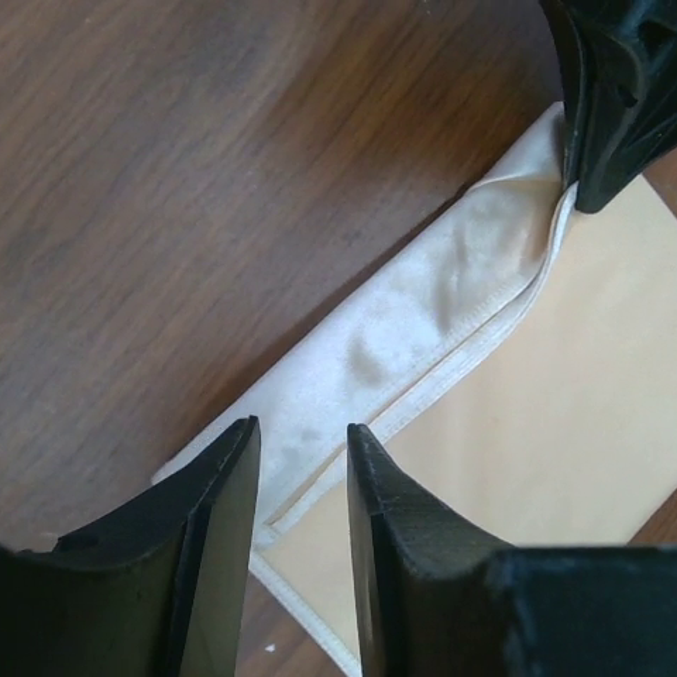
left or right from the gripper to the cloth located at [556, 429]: right
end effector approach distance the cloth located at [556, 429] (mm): 59
